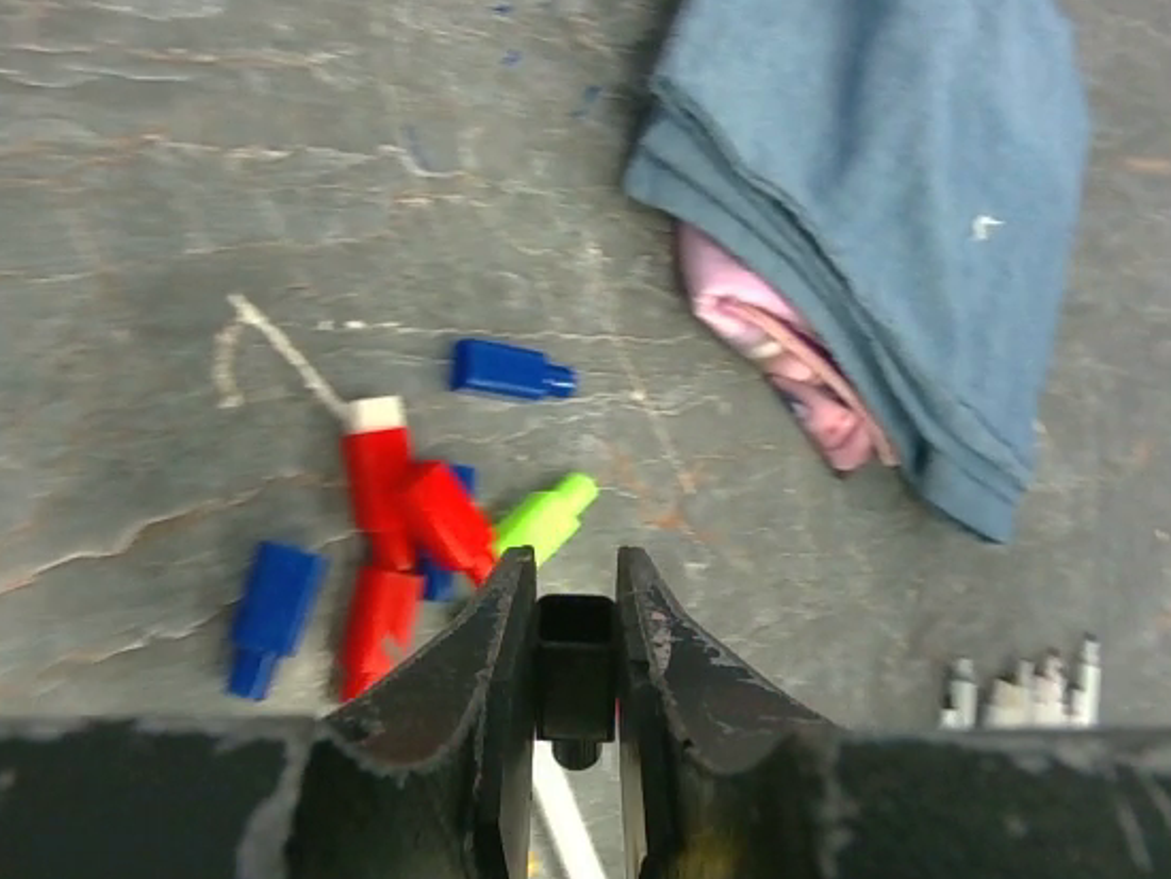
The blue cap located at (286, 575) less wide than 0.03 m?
Yep.
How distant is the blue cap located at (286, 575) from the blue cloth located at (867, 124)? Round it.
0.21 m.
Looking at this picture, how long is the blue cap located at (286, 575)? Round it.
0.03 m.
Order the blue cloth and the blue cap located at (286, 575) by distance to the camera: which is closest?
The blue cap.
